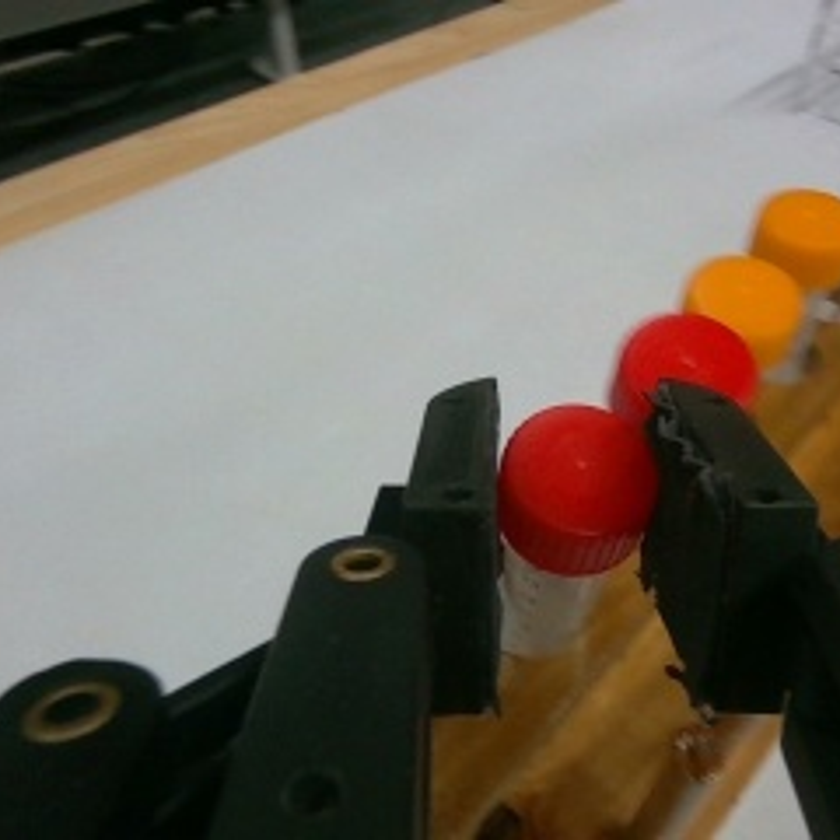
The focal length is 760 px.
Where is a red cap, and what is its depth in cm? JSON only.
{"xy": [579, 477], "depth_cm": 9.3}
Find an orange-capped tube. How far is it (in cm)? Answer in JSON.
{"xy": [743, 292], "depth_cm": 13.4}
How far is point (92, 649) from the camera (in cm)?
21.7
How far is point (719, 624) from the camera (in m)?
0.077
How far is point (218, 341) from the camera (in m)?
0.308
